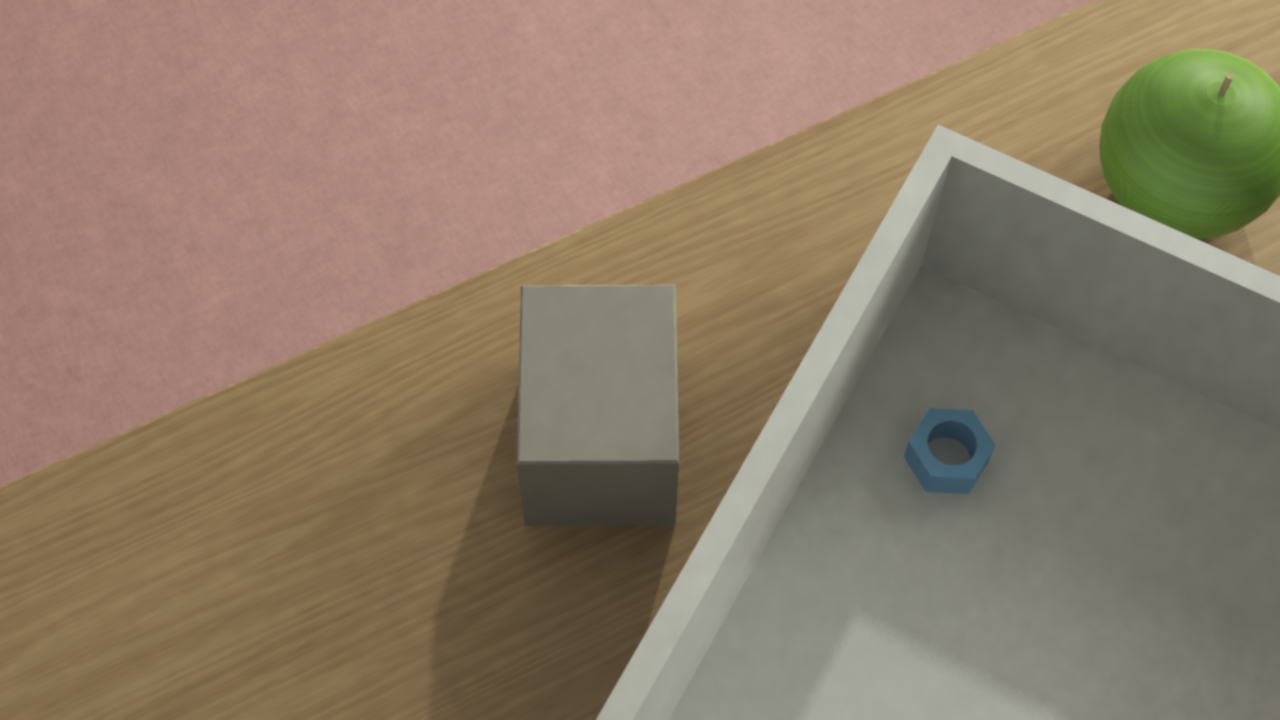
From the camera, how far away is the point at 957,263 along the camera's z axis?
670 mm

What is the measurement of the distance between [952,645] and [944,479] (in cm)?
5.6

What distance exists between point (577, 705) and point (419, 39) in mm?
1366

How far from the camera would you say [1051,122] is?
0.71 metres

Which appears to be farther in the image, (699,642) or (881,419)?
(881,419)

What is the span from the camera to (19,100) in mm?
1851

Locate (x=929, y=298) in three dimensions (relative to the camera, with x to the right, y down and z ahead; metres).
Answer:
(0.105, -0.022, 0.676)

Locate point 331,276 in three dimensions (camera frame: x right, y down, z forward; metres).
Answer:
(-0.291, -0.079, 1.761)

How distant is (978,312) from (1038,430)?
50 millimetres

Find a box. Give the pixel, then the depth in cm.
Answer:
[598,405], 60.0 cm

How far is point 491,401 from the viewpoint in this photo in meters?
0.66

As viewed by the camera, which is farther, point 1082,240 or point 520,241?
point 520,241

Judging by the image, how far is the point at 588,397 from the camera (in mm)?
602

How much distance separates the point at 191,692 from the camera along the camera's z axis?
611 mm

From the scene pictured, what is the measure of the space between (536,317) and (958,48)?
4.442 ft

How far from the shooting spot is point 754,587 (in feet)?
2.05

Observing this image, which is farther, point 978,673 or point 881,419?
point 881,419

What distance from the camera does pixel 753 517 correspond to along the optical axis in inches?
22.52
